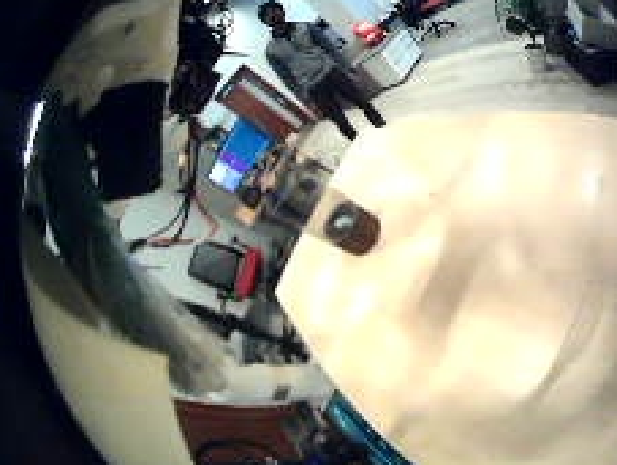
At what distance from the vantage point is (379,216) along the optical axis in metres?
0.50

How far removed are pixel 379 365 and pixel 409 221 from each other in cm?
31.3

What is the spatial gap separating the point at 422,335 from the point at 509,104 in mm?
1653

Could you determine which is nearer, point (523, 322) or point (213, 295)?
point (523, 322)

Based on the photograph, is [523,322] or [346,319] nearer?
[523,322]

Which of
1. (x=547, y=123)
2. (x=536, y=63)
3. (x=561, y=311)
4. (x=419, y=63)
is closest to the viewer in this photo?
(x=561, y=311)

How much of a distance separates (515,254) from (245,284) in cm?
206.2

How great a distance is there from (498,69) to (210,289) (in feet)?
11.44

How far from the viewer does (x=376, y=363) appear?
1.167ft

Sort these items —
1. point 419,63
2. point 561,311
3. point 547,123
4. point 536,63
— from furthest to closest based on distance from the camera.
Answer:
point 419,63, point 536,63, point 547,123, point 561,311

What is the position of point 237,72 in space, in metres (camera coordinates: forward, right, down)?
(3.134, -1.519, -2.755)

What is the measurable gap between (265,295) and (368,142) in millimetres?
2037

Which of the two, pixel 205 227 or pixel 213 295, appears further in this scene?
pixel 205 227

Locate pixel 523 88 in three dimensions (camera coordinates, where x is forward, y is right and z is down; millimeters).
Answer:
(679, 1434, -1088)

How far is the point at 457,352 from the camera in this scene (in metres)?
0.23

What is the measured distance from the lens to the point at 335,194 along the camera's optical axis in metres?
0.42

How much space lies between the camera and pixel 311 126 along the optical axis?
403.1cm

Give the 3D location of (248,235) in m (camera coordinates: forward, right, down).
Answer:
(2.803, -0.796, 0.040)

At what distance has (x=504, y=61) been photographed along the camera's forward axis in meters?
0.84

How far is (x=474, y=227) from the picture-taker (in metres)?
0.28

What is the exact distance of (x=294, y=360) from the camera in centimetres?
156.1

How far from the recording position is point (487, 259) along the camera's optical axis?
239mm

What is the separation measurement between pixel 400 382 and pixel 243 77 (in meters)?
4.47
